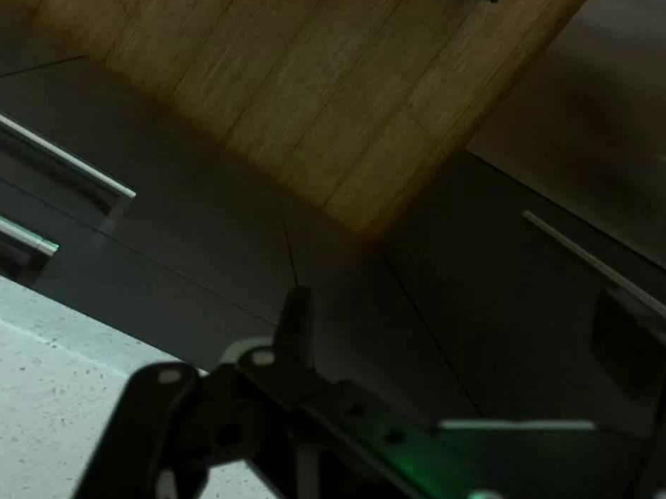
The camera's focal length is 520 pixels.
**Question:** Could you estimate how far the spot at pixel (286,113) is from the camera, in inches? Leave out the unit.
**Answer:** 39.2

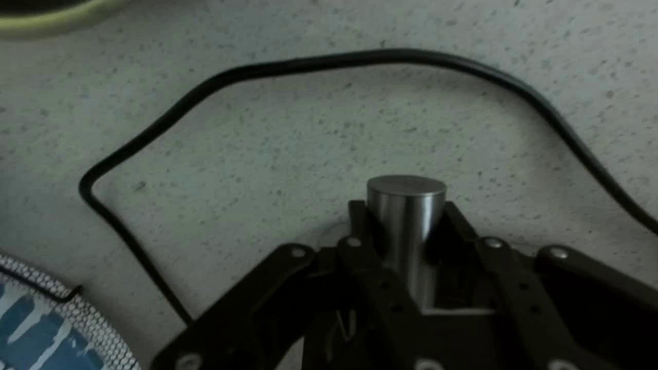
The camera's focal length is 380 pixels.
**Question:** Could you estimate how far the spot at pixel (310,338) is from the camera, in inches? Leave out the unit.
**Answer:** 9.9

